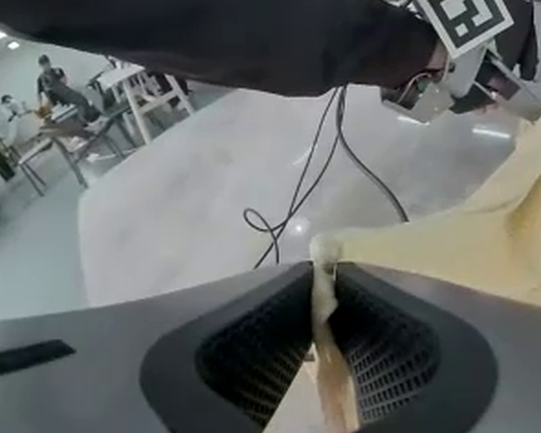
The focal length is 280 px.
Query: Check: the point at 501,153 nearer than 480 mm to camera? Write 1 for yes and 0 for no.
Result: 1
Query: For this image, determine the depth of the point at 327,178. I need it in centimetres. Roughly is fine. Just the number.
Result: 37
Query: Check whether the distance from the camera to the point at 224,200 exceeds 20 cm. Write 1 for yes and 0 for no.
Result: 1
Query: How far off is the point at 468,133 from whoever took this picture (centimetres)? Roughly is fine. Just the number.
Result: 32
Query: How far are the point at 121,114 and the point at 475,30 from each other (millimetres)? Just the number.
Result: 3250
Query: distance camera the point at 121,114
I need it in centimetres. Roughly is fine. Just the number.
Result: 273
